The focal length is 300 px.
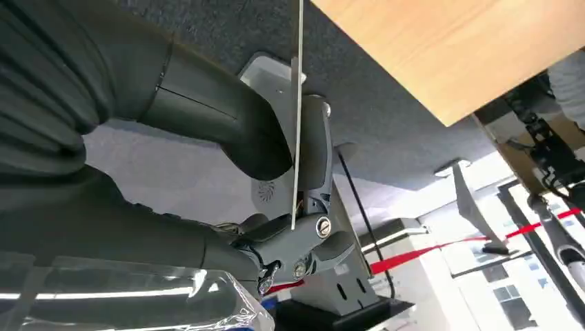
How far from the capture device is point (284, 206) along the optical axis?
1.027 metres
